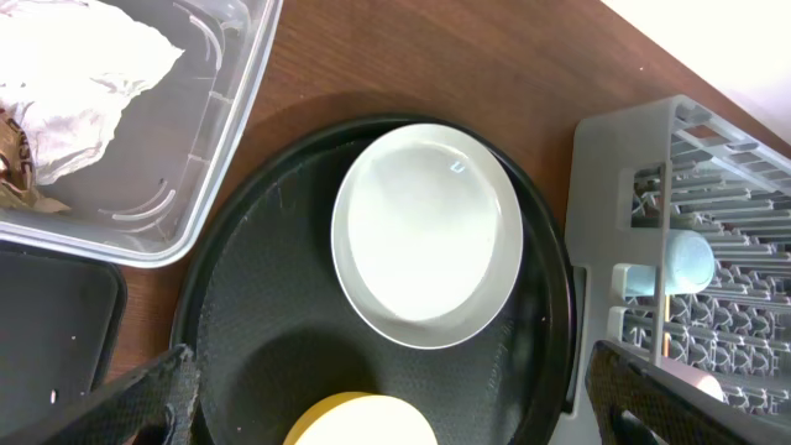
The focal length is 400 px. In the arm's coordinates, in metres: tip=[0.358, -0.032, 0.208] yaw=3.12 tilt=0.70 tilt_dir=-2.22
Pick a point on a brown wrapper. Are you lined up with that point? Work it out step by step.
Brown wrapper: at (20, 197)
Spot straight below the gripper: (261, 293)
Offset right in the image ≈ -0.125 m
Offset up in the image ≈ 0.054 m
Image right, in the arm's axes = (cos(yaw), sin(yaw)) = (cos(3.12), sin(3.12)) = (-1.000, 0.022)
Image up, in the arm's axes = (-sin(yaw), cos(yaw)) = (-0.022, -1.000)
Move = offset right * image right + offset up * image up = -0.125 * (-1.000, 0.022) + 0.054 * (-0.022, -1.000) = (0.124, -0.057) m
New position = tip + move = (0.358, -0.032) + (0.124, -0.057) = (0.482, -0.089) m
Length of the move = sqrt(0.124^2 + (-0.057)^2) = 0.136 m
Lined up (within 0.02 m)? 0.136 >= 0.02, so no
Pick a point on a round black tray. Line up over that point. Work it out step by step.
Round black tray: at (284, 341)
Spot straight below the gripper: (261, 293)
Offset right in the image ≈ 0.019 m
Offset up in the image ≈ -0.036 m
Image right, in the arm's axes = (cos(yaw), sin(yaw)) = (cos(3.12), sin(3.12)) = (-1.000, 0.022)
Image up, in the arm's axes = (-sin(yaw), cos(yaw)) = (-0.022, -1.000)
Move = offset right * image right + offset up * image up = 0.019 * (-1.000, 0.022) + (-0.036) * (-0.022, -1.000) = (-0.018, 0.036) m
New position = tip + move = (0.358, -0.032) + (-0.018, 0.036) = (0.340, 0.004) m
Length of the move = sqrt((-0.018)^2 + 0.036^2) = 0.040 m
Already lined up (within 0.02 m)? 0.040 >= 0.02, so no
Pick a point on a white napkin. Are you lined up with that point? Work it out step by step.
White napkin: at (87, 57)
Spot straight below the gripper: (261, 293)
Offset right in the image ≈ -0.105 m
Offset up in the image ≈ 0.137 m
Image right, in the arm's axes = (cos(yaw), sin(yaw)) = (cos(3.12), sin(3.12)) = (-1.000, 0.022)
Image up, in the arm's axes = (-sin(yaw), cos(yaw)) = (-0.022, -1.000)
Move = offset right * image right + offset up * image up = -0.105 * (-1.000, 0.022) + 0.137 * (-0.022, -1.000) = (0.102, -0.139) m
New position = tip + move = (0.358, -0.032) + (0.102, -0.139) = (0.460, -0.171) m
Length of the move = sqrt(0.102^2 + (-0.139)^2) = 0.172 m
Lined up (within 0.02 m)? 0.172 >= 0.02, so no
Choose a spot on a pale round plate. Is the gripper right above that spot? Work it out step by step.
Pale round plate: at (427, 216)
Spot straight below the gripper: (261, 293)
Offset right in the image ≈ 0.138 m
Offset up in the image ≈ 0.064 m
Image right, in the arm's axes = (cos(yaw), sin(yaw)) = (cos(3.12), sin(3.12)) = (-1.000, 0.022)
Image up, in the arm's axes = (-sin(yaw), cos(yaw)) = (-0.022, -1.000)
Move = offset right * image right + offset up * image up = 0.138 * (-1.000, 0.022) + 0.064 * (-0.022, -1.000) = (-0.139, -0.061) m
New position = tip + move = (0.358, -0.032) + (-0.139, -0.061) = (0.219, -0.093) m
Length of the move = sqrt((-0.139)^2 + (-0.061)^2) = 0.152 m
Lined up (within 0.02 m)? 0.152 >= 0.02, so no
